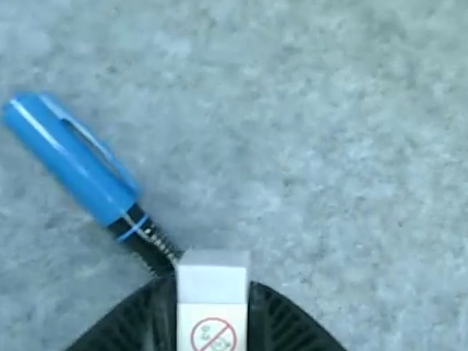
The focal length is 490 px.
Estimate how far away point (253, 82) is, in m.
0.131
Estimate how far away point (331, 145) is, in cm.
13.6
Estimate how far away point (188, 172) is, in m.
0.140
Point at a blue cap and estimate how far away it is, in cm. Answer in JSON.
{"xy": [82, 162], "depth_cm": 13.0}
